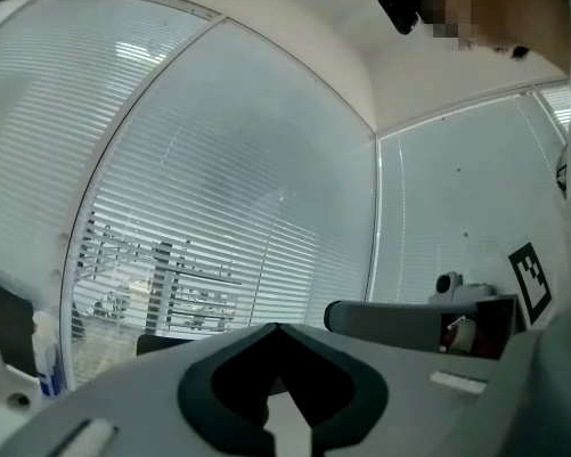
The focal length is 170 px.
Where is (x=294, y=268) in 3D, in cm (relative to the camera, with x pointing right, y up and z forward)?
(3.4, -14.4, 61.0)

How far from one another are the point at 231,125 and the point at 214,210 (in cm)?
29.6

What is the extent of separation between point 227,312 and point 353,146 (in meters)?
1.046

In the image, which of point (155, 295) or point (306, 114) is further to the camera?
point (306, 114)

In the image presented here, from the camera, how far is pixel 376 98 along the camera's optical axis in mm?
1221

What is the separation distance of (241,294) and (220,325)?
0.361ft

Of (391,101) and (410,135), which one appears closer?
(410,135)

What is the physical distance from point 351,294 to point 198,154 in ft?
2.877

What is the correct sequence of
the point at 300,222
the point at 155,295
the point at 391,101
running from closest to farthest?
1. the point at 155,295
2. the point at 300,222
3. the point at 391,101

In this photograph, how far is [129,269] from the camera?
1.057ft

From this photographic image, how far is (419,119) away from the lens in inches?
35.86

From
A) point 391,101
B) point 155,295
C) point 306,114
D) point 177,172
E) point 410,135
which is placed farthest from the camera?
point 391,101

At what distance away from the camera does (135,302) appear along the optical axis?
31.7 centimetres

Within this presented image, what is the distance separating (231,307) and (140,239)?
312 mm

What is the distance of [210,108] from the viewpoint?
1.567 feet

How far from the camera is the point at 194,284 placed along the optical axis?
41.2 centimetres

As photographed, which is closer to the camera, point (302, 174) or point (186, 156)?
point (186, 156)

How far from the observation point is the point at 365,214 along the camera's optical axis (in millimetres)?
925

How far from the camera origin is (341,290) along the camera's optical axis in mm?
754

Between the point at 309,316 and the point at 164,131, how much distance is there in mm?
802

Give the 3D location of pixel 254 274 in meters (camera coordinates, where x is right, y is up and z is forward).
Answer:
(-0.096, -0.143, 0.519)

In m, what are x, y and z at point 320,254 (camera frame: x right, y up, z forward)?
(0.146, -0.107, 0.693)

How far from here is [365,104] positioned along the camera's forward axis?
1.138m
